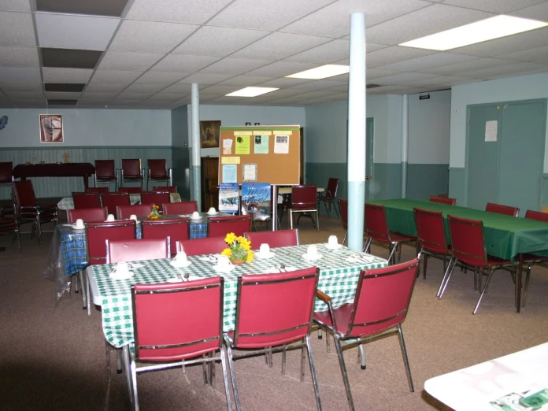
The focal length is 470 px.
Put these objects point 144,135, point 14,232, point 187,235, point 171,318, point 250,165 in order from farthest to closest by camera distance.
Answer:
point 144,135 > point 14,232 > point 250,165 > point 187,235 > point 171,318

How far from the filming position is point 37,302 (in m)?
4.94

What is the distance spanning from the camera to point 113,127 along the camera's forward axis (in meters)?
13.3

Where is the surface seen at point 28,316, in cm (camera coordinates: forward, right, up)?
(453, -236, -107)

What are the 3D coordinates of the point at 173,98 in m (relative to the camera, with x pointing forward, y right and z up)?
(10.26, -2.18, 2.33)

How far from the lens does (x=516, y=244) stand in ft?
14.9

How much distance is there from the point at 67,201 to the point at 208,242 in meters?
4.86

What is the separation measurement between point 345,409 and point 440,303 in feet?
7.88

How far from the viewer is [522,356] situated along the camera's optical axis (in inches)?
61.1

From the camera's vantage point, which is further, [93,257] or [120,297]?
[93,257]

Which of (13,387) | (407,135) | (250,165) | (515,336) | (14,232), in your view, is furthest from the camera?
(407,135)

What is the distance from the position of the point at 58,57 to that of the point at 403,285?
4.86 metres

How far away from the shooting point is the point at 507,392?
131 cm

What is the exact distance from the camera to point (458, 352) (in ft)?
12.4

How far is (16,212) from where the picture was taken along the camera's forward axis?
7837mm

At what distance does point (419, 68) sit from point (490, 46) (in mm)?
1552

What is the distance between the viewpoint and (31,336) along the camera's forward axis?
13.3 ft

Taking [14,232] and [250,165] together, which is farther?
[14,232]

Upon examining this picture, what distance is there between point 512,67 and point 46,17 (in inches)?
227

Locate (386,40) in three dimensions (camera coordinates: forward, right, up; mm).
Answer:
(4902, 1162, 1697)

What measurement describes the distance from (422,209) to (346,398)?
3.32m

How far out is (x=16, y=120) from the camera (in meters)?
12.6

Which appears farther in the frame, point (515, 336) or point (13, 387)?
point (515, 336)
